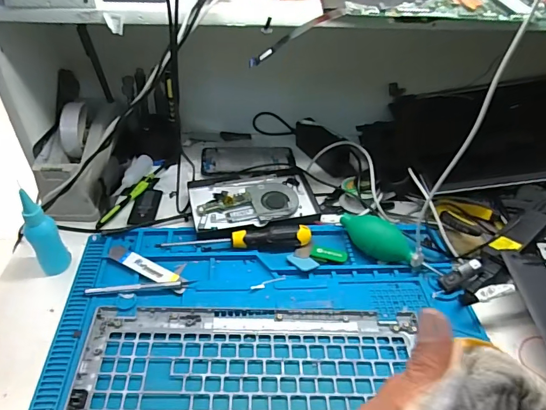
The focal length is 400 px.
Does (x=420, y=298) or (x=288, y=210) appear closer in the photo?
(x=420, y=298)

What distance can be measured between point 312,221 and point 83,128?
358 millimetres

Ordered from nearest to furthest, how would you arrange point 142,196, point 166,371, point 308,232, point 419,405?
point 419,405 < point 166,371 < point 308,232 < point 142,196

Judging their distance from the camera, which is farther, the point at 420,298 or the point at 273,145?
the point at 273,145

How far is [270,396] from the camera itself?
401 mm

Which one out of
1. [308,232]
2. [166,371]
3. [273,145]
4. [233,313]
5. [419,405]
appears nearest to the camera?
[419,405]

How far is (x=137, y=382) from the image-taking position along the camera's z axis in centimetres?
40.0

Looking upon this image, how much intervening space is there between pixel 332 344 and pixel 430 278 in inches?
6.48

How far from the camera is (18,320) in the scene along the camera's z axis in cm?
43.6

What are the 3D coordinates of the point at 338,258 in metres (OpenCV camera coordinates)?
(0.084, 0.070, 0.530)

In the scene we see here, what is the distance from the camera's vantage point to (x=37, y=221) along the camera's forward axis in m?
0.45

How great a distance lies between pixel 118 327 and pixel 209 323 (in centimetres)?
10.0

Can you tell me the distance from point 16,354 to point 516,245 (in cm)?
58.9

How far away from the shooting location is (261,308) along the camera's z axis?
464mm

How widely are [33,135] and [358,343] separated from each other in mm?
493

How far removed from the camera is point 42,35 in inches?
23.79

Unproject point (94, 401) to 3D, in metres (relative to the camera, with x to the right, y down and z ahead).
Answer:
(-0.172, 0.189, 0.381)

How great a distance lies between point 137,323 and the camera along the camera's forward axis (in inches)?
17.45

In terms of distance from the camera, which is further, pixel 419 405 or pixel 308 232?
pixel 308 232

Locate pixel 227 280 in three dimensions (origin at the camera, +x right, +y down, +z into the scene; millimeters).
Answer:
(-56, 93, 498)

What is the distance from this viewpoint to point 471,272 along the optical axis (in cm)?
51.1

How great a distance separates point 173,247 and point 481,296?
1.222ft

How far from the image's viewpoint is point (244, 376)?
16.26 inches
